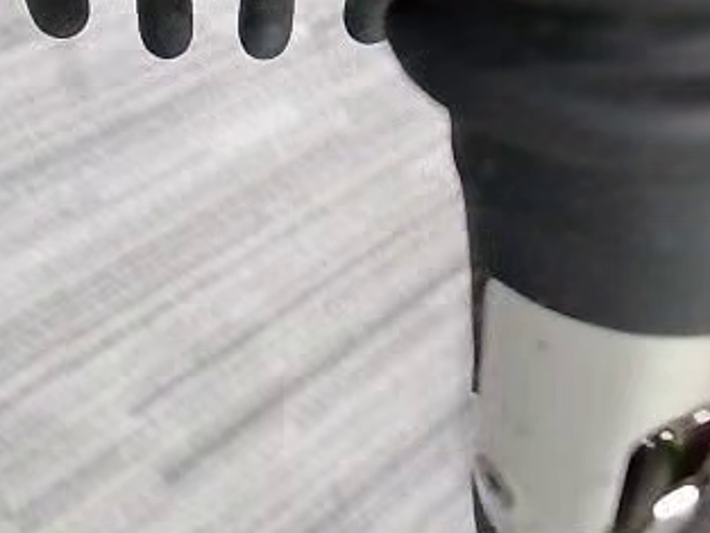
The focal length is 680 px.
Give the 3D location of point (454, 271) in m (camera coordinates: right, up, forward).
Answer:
(0.106, -0.003, 0.791)

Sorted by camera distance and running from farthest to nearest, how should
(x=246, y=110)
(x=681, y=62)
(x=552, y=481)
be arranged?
(x=246, y=110)
(x=552, y=481)
(x=681, y=62)

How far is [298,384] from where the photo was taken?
67.7 cm

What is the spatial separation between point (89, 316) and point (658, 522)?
0.534m

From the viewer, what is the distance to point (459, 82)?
0.218ft

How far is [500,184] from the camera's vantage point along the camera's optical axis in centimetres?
6.9

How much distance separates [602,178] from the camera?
0.202ft

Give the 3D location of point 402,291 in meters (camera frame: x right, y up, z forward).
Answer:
(0.048, -0.025, 0.749)

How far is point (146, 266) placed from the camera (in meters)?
0.586

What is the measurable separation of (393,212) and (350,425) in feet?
0.735

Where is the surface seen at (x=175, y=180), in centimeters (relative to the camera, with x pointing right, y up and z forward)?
(-16.2, 7.9, 60.2)

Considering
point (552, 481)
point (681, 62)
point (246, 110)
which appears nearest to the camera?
point (681, 62)

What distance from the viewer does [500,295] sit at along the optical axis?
0.077 m

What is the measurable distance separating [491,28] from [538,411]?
4.0 centimetres

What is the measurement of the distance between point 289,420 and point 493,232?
0.620 meters

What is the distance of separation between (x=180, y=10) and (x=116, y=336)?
44.5 centimetres

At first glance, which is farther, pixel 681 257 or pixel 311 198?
pixel 311 198

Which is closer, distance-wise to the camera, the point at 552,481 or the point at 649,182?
the point at 649,182

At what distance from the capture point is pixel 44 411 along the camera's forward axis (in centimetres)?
53.8

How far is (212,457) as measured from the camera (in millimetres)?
625

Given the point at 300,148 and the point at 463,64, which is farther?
the point at 300,148

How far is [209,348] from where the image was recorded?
62.2cm

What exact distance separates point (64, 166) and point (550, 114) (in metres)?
0.553
